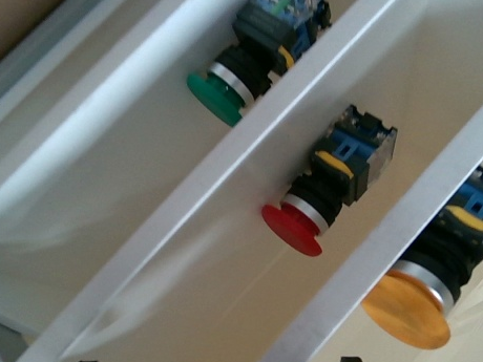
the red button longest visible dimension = 3.4 centimeters
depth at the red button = 19.7 centimeters
